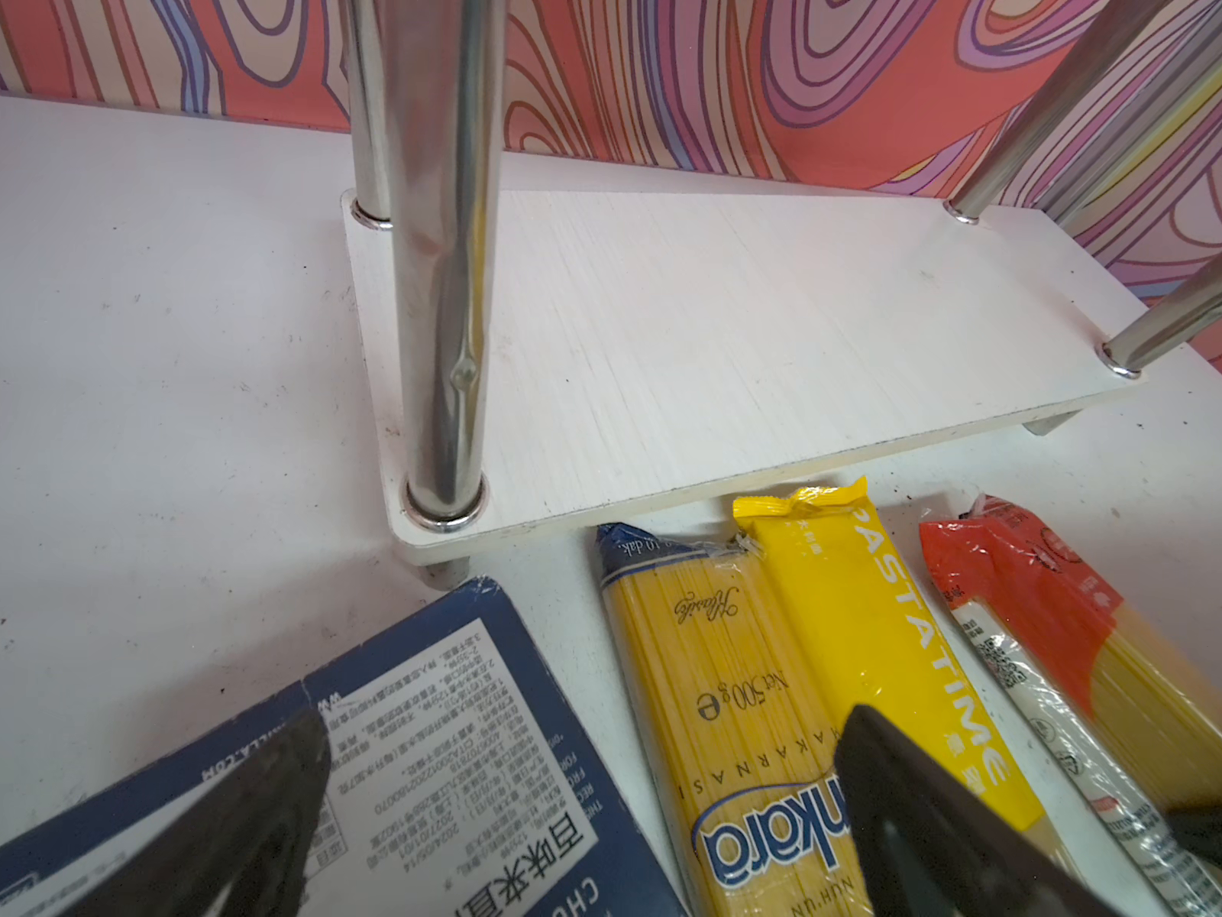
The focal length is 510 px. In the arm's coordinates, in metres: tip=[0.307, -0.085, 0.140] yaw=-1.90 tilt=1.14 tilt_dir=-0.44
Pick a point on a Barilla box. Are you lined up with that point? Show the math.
Barilla box: pixel (476, 819)
Going straight down, the gripper lands at: (527, 783)
Offset right in the image ≈ -0.013 m
Offset up in the image ≈ -0.008 m
Image right, in the arm's axes = (cos(yaw), sin(yaw)) = (cos(-1.90), sin(-1.90)) = (-0.323, -0.946)
Image up, in the arm's axes = (-sin(yaw), cos(yaw)) = (0.946, -0.323)
Move = offset right · image right + offset up · image up = -0.013 · (-0.323, -0.946) + (-0.008) · (0.946, -0.323) = (-0.003, 0.015) m
Goal = tip + move = (0.307, -0.085) + (-0.003, 0.015) = (0.304, -0.070) m
Length of the move = √((-0.003)² + 0.015²) = 0.015 m
Lined up (within 0.02 m)? 0.015 < 0.02, so yes
